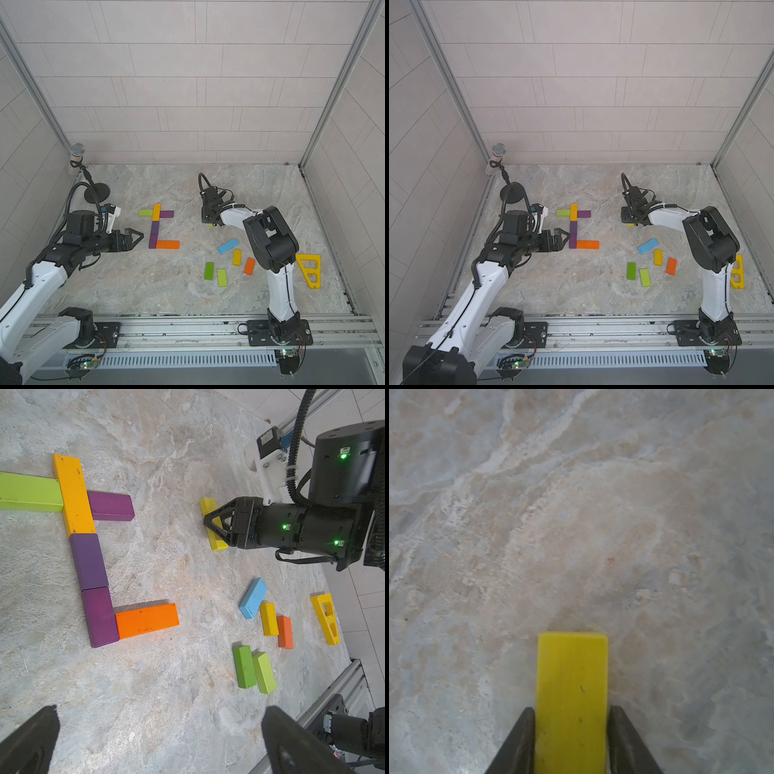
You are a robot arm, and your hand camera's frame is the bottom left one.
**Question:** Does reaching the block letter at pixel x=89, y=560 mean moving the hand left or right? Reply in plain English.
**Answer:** Measured against the claw, the block letter at pixel x=89, y=560 lies left.

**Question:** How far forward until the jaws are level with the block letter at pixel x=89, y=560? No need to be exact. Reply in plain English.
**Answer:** Counting only the direction the gripper points, the block letter at pixel x=89, y=560 is ahead of the jaw tips by 16 centimeters.

